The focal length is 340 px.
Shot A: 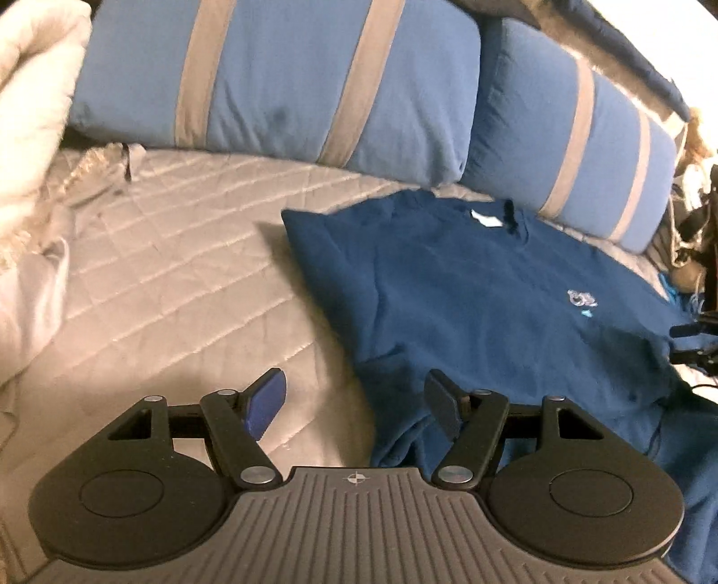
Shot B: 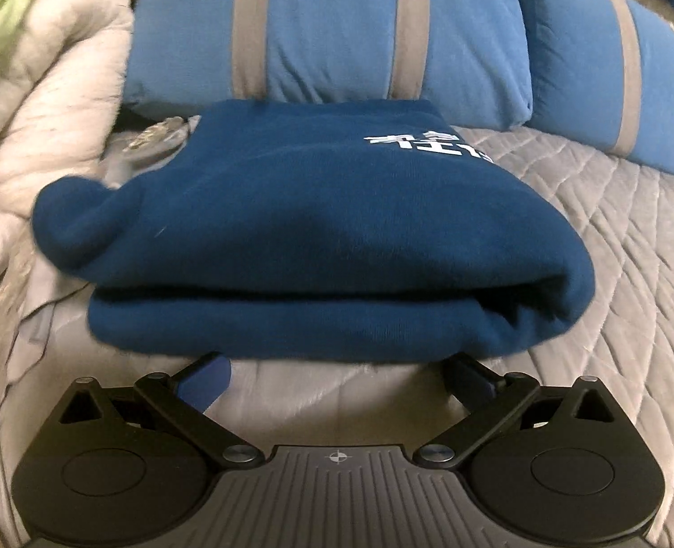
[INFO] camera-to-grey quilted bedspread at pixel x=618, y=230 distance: 21.9 cm
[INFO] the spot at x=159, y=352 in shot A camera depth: 19.2 cm
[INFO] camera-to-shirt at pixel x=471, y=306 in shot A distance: 26.5 cm
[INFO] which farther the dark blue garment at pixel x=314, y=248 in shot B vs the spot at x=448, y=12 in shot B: the spot at x=448, y=12 in shot B
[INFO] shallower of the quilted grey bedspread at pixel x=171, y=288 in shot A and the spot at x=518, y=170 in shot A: the quilted grey bedspread at pixel x=171, y=288 in shot A
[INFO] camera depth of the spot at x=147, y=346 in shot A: 19.2 cm
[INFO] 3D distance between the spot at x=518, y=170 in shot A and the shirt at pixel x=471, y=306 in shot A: 32.8 cm
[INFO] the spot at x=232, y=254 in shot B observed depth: 10.5 cm
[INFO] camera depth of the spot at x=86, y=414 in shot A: 14.5 cm
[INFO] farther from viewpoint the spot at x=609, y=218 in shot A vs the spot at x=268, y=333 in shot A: the spot at x=609, y=218 in shot A
